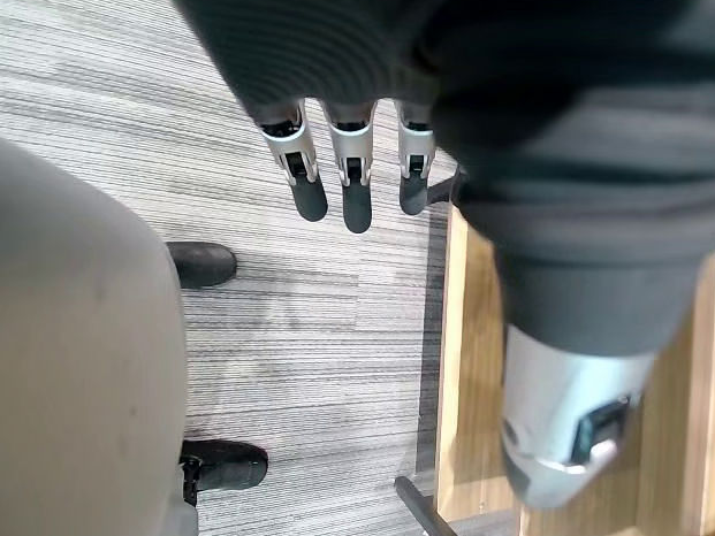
Point (28, 266) — depth in cm?
13.3 cm.
In terms of distance to the camera, which is greater: point (403, 246) or point (691, 446)?
Point (403, 246).
I'm trying to tell which is farther from the camera, point (204, 135) or point (549, 426).
Point (204, 135).
